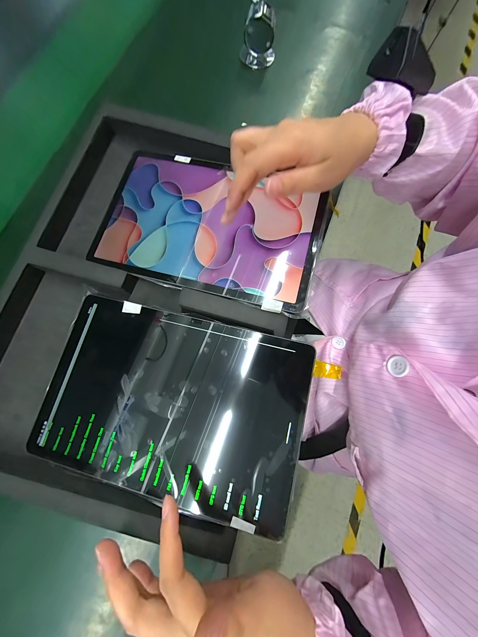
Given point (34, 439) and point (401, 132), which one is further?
point (34, 439)

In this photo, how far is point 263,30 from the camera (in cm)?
31.6

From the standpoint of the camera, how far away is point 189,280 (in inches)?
9.54

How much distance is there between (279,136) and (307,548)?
1194 millimetres

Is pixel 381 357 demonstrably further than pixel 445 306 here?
Yes

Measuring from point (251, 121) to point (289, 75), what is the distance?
8.4cm

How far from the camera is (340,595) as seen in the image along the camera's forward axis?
19.5cm

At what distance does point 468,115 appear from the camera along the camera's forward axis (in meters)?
0.215

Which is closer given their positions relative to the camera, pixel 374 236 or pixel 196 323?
pixel 196 323

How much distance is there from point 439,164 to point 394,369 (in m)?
0.218

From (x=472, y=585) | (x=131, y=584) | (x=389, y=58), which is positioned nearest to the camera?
(x=472, y=585)

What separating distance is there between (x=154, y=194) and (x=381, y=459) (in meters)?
0.362

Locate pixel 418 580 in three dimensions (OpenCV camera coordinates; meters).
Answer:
(0.119, 0.174, 0.147)

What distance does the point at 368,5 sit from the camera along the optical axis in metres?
0.536

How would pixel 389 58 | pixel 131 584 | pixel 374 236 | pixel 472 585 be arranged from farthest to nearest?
1. pixel 374 236
2. pixel 389 58
3. pixel 131 584
4. pixel 472 585

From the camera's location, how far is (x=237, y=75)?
1.171 ft

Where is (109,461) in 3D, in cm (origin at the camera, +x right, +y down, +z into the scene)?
(-12.2, 13.4, 20.8)

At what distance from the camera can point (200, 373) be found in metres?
0.218

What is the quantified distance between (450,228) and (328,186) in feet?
0.738

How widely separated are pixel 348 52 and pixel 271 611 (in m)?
0.718

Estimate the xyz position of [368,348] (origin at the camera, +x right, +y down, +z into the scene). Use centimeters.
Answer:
(14.2, 3.3, 24.3)

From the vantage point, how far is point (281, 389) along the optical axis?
8.24 inches

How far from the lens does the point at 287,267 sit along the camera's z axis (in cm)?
23.8
